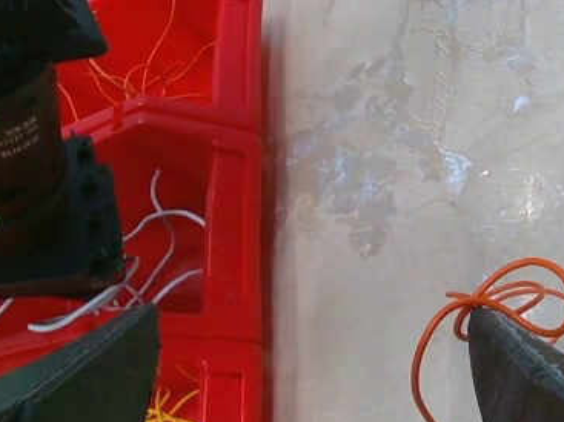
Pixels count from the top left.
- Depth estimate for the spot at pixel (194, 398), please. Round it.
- Approximately 32 cm.
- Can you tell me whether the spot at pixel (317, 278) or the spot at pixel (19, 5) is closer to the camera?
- The spot at pixel (19, 5) is nearer the lens.
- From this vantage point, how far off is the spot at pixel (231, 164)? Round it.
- Close to 33 cm.
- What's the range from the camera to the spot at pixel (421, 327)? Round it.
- The depth is 28 cm.
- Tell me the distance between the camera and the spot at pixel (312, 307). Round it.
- The spot at pixel (312, 307) sits about 31 cm away.
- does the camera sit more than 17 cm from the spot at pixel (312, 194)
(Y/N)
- Y
